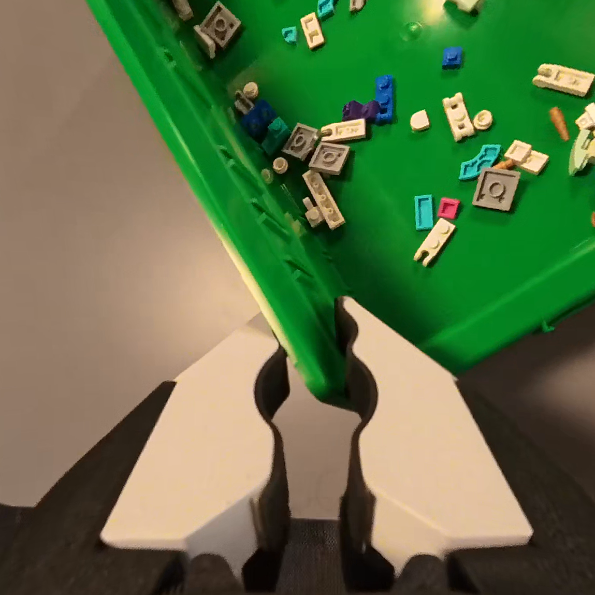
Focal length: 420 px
Input: Compute the depth of the spot at pixel (311, 184) in camera coordinates. Report lengths in mm.
Output: Maybe 214 mm.
Input: Need to know the nearer one: the spot at pixel (16, 526) or the spot at pixel (158, 364).
Output: The spot at pixel (158, 364) is closer to the camera.
Input: Depth of the spot at pixel (402, 481) from the viewer in mm?
Output: 68 mm or so.
Input: Quick one: depth of the spot at pixel (24, 351) in mm?
Output: 268 mm.
Input: Determine whether the spot at pixel (569, 226) is positioned farther from the camera than the spot at pixel (67, 189). (yes/no)
Output: No.
